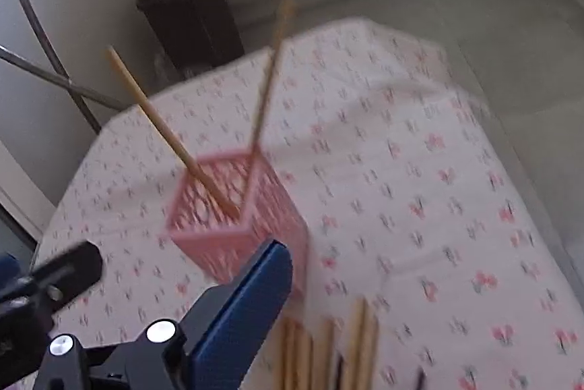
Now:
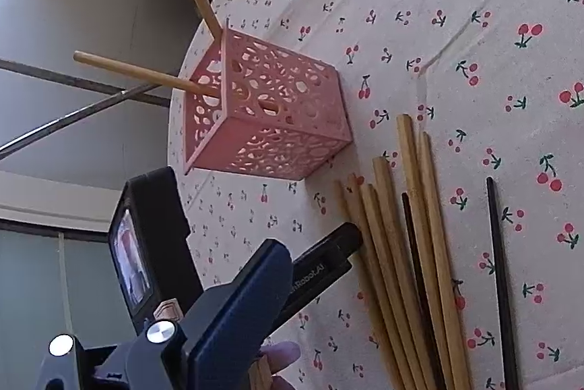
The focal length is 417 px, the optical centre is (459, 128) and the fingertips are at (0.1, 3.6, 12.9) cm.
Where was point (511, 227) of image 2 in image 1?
out of view
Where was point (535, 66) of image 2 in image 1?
[482, 306]
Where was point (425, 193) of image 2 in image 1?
[360, 362]
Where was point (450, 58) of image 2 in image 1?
[416, 272]
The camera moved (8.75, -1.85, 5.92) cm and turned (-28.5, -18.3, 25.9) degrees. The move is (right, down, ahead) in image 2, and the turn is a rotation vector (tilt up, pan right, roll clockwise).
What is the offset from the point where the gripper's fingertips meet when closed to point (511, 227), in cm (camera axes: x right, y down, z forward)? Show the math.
In image 1: out of view, so can't triangulate
Depth: about 21.0 cm
Right of the camera = (x - centre x) * depth / focal length = (511 - 459) * 21.0 / 417 = 2.6 cm
Down from the camera = (y - centre y) * depth / focal length = (227 - 128) * 21.0 / 417 = 5.0 cm
From the fingertips = (right, down, depth) - fingertips = (2.6, 5.0, 21.0) - (0.1, 3.6, 12.9) = (2.5, 1.4, 8.1) cm
Between the fingers? no
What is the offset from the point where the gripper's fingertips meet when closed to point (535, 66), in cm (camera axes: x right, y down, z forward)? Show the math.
In image 1: (482, 306)
Lens distortion: large, but it has little effect on this depth
With the camera's turn undone = (482, 306) rotated by (28.5, 18.3, -25.9) degrees = (647, 40)
Disparity in x = 647 - 535 = 112 px
Pixels from centre = 647 - 459 = 188 px
Depth = (focal length * move right - pixels from centre * move ahead) / disparity = (417 * 8.75 - 188 * 5.92) / 112 = (3648.75 - 1112.96) / 112 = 2535.79 / 112 = 22.6 cm
Right of the camera = (x - centre x) * depth / focal length = (535 - 459) * 22.6 / 417 = 4.1 cm
Down from the camera = (y - centre y) * depth / focal length = (66 - 128) * 22.6 / 417 = -3.4 cm
From the fingertips = (right, down, depth) - fingertips = (4.1, -3.4, 22.6) - (0.1, 3.6, 12.9) = (4.0, -7.0, 9.7) cm
Between the fingers? no
